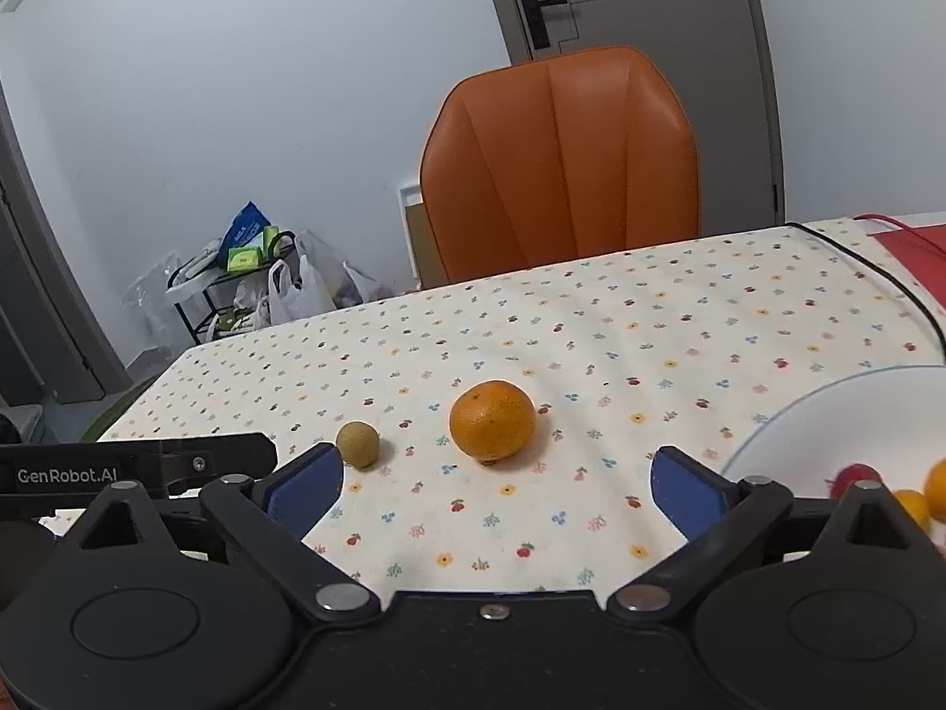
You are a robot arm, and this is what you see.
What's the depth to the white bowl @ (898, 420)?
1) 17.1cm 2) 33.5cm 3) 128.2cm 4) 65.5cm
1)
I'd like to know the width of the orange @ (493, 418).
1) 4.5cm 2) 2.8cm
1)
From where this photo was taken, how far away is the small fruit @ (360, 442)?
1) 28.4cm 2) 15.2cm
1)
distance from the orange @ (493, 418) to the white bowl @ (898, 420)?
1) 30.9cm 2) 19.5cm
2)
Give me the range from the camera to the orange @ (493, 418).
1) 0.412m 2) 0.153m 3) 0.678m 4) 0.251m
4)
